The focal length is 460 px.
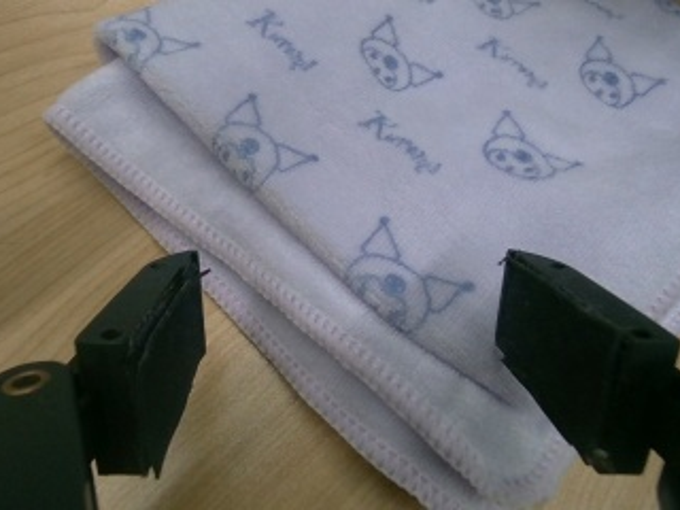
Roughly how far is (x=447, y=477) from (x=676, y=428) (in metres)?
0.053

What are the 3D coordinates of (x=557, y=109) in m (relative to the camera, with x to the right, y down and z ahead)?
(0.069, -0.047, 0.153)

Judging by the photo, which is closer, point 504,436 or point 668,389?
point 668,389

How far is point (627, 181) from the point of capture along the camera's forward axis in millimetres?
141

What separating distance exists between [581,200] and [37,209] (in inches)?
6.25

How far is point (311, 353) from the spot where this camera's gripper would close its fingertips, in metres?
0.020

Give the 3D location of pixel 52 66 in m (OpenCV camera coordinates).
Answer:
(-0.104, -0.068, 0.158)

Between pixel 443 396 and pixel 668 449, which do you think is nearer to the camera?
pixel 668 449

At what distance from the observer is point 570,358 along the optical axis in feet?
0.251

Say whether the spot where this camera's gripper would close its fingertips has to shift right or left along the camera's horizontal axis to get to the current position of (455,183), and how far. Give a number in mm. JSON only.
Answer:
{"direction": "right", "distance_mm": 30}

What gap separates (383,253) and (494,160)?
47 millimetres

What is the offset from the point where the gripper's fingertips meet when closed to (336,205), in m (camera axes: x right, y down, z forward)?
(-0.002, -0.020, 0.006)

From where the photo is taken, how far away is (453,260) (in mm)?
118

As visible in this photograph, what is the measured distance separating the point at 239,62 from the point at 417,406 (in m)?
0.107

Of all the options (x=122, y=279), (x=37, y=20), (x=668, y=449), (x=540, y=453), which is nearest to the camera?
(x=668, y=449)

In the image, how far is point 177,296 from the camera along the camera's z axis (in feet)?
0.264

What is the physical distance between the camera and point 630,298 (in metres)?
0.117

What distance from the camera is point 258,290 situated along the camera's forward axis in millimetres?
121

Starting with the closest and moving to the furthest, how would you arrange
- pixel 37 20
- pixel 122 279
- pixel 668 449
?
pixel 668 449, pixel 122 279, pixel 37 20

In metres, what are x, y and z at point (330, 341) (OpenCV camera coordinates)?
(-0.003, 0.021, 0.112)

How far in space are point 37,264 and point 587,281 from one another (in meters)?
0.135

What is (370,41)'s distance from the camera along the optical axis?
0.149m

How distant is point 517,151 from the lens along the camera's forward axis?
0.454 feet

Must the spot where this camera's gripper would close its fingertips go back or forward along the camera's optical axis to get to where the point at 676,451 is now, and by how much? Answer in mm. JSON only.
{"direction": "back", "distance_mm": 49}

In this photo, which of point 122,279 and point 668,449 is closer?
point 668,449

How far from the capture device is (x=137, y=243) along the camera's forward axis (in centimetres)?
13.3

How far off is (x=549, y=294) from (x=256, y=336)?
7.4 cm
